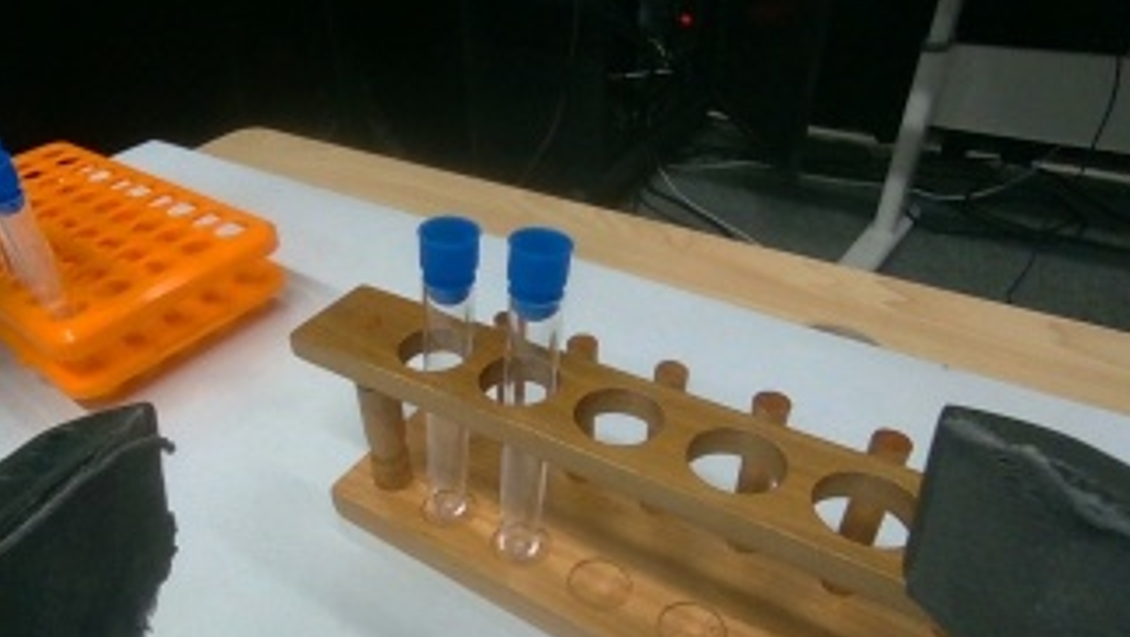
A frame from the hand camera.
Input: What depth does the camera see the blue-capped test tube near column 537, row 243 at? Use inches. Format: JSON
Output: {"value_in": 7.4}
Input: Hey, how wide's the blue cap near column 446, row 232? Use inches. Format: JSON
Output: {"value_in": 0.6}
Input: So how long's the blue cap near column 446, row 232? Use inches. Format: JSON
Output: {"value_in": 0.9}
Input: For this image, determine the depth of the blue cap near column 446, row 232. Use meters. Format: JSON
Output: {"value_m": 0.196}
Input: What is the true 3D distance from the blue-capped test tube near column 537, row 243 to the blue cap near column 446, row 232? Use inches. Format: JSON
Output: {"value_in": 1.0}
